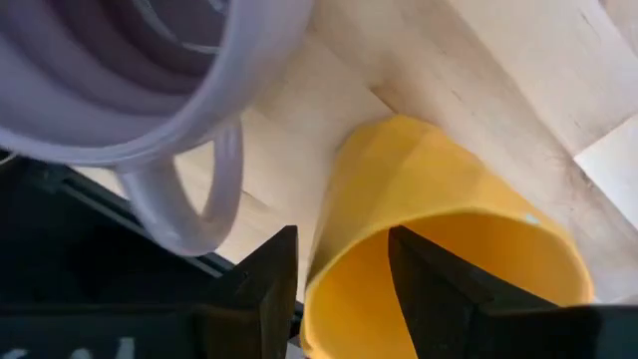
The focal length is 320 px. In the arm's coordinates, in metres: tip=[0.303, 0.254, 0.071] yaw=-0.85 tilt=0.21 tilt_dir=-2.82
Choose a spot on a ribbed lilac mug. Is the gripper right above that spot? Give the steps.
Ribbed lilac mug: pixel (134, 75)
Where the gripper would land: (347, 230)
Error right in the image ~ -0.075 m
Error up in the image ~ 0.046 m
Image right, in the arm's axes = (cos(yaw), sin(yaw)) = (cos(-0.85), sin(-0.85)) = (0.660, -0.751)
Image up, in the arm's axes = (-sin(yaw), cos(yaw)) = (0.751, 0.660)
Move = error right * image right + error up * image up = -0.075 * (0.660, -0.751) + 0.046 * (0.751, 0.660) = (-0.015, 0.087) m
Target = tip + move = (0.303, 0.254) + (-0.015, 0.087) = (0.288, 0.341) m
Distance to move = sqrt((-0.015)**2 + 0.087**2) = 0.088 m
Lined up (within 0.02 m)? 0.088 >= 0.02, so no
